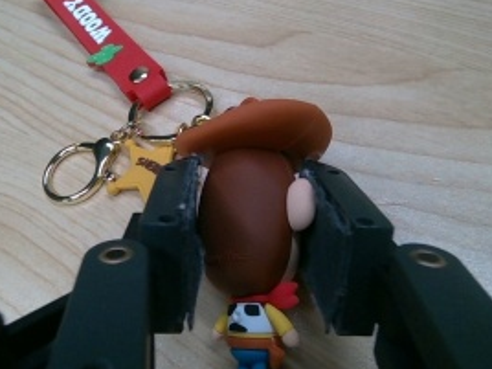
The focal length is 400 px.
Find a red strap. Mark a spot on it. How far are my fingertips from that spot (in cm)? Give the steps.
Where the fingertips would meet: pixel (247, 202), depth ≈ 11.2 cm
Red strap: pixel (120, 57), depth ≈ 15.4 cm
Forward = object depth - fingertip depth = 15.4 - 11.2 = 4.2 cm
Right of the fingertips ≈ -4.6 cm
Down from the fingertips ≈ -5.4 cm
Total distance = sqrt(forward^2 + right^2 + down^2) = sqrt(4.2^2 + (-4.6)^2 + (-5.4)^2) = 8.2 cm
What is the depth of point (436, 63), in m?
0.131
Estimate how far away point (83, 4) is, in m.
0.174
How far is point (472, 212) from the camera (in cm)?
10.5
